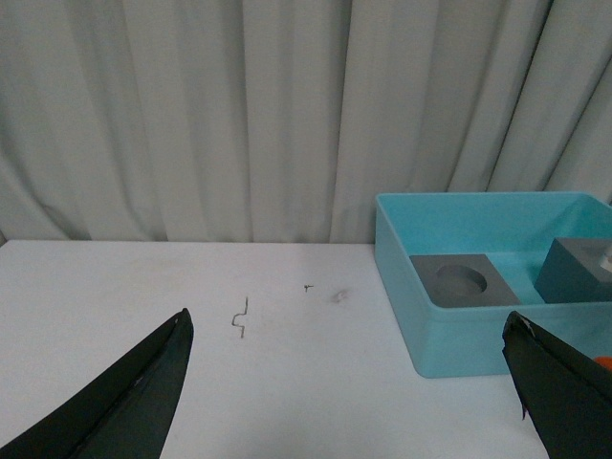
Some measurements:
Input: Between the spot at pixel (506, 18) and the light blue plastic box at pixel (449, 350), which is nearer the lens?
Output: the light blue plastic box at pixel (449, 350)
Input: Between the spot at pixel (187, 437) and the spot at pixel (324, 260), which is nearer the lens?
Output: the spot at pixel (187, 437)
Input: Between the spot at pixel (254, 355) and the spot at pixel (47, 164), which is nearer the lens?
Output: the spot at pixel (254, 355)
Input: depth of the spot at pixel (567, 24)
Output: 0.428 m
